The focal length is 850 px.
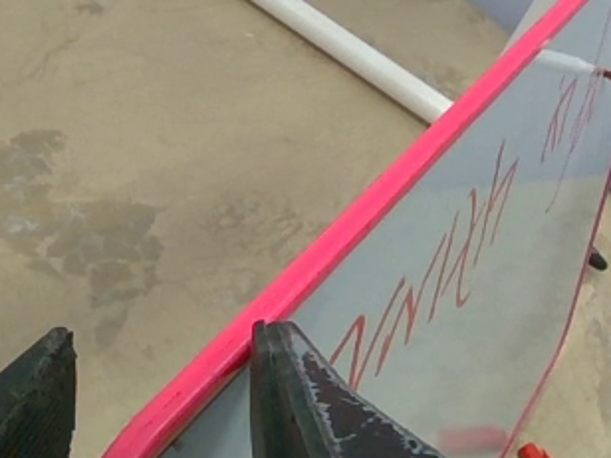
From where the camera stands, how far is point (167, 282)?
0.518 meters

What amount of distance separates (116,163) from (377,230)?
1.337 ft

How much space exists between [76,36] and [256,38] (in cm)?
15.8

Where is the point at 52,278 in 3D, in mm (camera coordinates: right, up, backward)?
(-149, -29, -488)

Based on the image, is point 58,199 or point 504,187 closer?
point 504,187

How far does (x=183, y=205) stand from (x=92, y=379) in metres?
0.149

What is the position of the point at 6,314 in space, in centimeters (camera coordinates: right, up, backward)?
(-16.7, -4.7, -46.2)

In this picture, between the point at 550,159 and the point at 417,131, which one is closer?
the point at 550,159

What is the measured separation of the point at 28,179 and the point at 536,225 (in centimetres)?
32.3

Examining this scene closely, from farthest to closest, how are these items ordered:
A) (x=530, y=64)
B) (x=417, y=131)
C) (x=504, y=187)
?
1. (x=417, y=131)
2. (x=504, y=187)
3. (x=530, y=64)

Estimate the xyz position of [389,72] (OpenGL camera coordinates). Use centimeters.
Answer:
(6.8, 13.0, -71.2)

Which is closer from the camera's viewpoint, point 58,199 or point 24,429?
point 24,429

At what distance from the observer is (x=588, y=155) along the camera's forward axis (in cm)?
39.8

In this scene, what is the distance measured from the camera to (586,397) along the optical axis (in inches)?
23.24

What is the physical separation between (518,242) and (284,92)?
1.261 ft

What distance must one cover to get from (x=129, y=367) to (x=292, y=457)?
0.380 metres

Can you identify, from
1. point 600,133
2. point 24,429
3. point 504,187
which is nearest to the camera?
point 24,429

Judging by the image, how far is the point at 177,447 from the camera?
140 mm

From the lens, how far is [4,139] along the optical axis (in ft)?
1.779

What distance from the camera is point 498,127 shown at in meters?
0.248

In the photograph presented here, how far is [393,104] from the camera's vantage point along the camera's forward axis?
0.728m

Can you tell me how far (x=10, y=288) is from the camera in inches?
18.62

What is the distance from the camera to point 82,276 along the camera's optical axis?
0.497m
